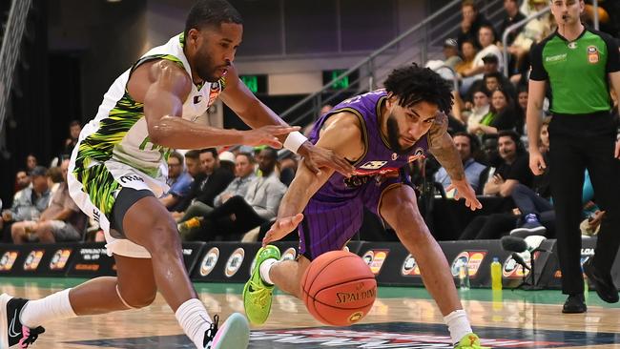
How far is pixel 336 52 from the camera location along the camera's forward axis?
80.5ft

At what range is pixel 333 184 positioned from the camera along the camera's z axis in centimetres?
665

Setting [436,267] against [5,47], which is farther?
[5,47]

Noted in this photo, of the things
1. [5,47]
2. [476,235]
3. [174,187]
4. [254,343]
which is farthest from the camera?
[5,47]

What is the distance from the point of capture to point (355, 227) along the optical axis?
6828 mm

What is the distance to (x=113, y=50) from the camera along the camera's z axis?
24.9m

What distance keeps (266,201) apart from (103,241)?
8.76 feet

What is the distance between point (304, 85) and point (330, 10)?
1.68 metres

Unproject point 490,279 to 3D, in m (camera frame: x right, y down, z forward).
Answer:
(1.75, 1.02, 11.31)

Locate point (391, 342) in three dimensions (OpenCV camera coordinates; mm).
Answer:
(474, 978, 6805)

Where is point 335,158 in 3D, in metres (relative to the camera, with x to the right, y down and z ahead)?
(0.12, -0.08, 5.66)

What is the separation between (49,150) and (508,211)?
12.9m

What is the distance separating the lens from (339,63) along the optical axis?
24422mm

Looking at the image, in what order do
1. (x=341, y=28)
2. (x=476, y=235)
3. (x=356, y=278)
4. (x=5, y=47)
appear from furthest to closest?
(x=341, y=28), (x=5, y=47), (x=476, y=235), (x=356, y=278)

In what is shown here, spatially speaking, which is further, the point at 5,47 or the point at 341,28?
the point at 341,28

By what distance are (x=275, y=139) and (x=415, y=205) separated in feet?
5.26

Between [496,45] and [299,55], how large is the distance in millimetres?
8263

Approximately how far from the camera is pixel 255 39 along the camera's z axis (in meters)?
24.9

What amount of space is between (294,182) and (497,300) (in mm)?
4453

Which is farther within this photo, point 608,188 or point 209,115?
point 209,115

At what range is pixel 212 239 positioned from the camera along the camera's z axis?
1478 centimetres

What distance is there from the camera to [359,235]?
13.1m

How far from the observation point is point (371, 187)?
6574 millimetres
